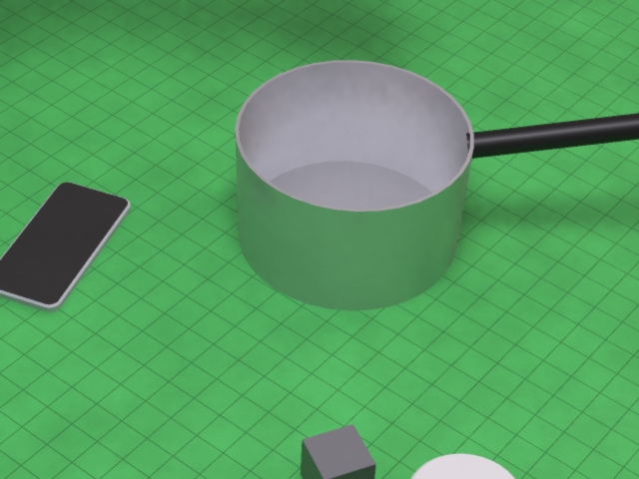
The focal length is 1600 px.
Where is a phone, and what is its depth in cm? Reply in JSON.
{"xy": [59, 245], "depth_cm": 137.6}
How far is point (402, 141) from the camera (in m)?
1.45
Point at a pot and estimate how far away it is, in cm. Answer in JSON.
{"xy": [367, 163], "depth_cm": 148.0}
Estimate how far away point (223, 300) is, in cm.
134.7
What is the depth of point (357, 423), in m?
1.25
